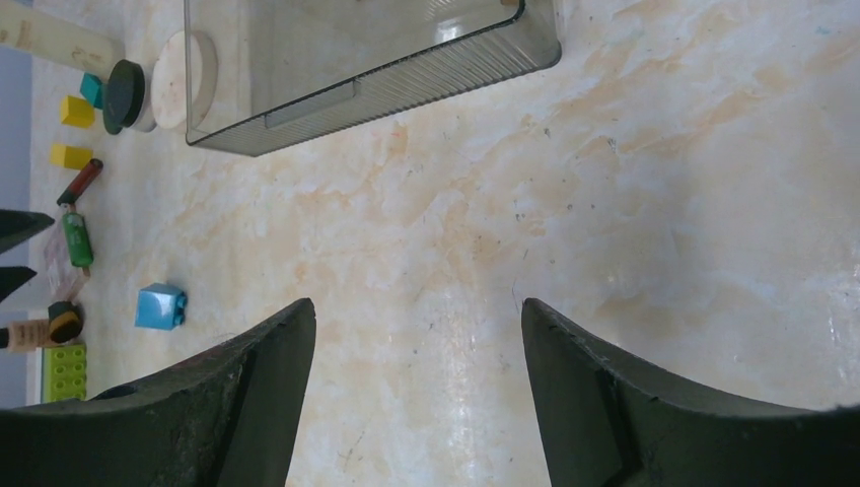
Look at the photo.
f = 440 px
Prompt: Sideways distance, fingertips to the blue cube seen at (162, 299)?
[1] 22 centimeters to the right
[2] 22 centimeters to the left
Response: 2

